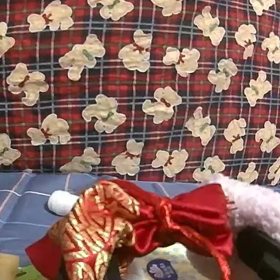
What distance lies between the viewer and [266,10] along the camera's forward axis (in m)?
0.518

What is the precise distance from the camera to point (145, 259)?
0.627ft

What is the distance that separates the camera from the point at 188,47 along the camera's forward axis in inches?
19.22

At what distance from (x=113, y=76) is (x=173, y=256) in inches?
13.41

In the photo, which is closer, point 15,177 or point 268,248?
point 268,248

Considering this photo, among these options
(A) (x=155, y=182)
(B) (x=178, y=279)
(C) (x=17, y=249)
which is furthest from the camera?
(A) (x=155, y=182)

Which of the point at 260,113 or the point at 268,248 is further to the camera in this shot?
the point at 260,113

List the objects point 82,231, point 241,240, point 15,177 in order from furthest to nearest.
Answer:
point 15,177 → point 241,240 → point 82,231

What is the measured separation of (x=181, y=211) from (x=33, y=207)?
0.976 feet

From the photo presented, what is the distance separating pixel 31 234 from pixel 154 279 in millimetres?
181

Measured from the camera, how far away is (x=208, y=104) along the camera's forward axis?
53.4cm

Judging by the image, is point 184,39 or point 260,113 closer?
point 184,39

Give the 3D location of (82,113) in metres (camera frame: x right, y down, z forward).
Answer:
(-0.100, -0.048, 0.464)

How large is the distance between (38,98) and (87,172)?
6.71 inches

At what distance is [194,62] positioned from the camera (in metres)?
0.497

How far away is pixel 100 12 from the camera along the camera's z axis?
0.424 metres

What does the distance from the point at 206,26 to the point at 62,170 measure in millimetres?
404

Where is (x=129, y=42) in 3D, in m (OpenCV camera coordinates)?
(-0.012, -0.174, 0.452)

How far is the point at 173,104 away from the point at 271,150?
11.12 inches

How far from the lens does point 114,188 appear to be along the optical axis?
11.7 centimetres

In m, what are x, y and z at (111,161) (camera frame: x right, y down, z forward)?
(-0.056, 0.041, 0.512)

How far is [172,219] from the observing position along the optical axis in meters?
0.113

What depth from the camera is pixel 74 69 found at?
1.437 feet
